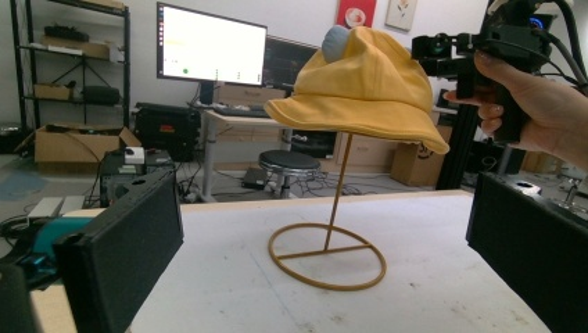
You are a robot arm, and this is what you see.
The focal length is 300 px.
is the stand near (312,278) further away than 0.7 m from cam Answer: no
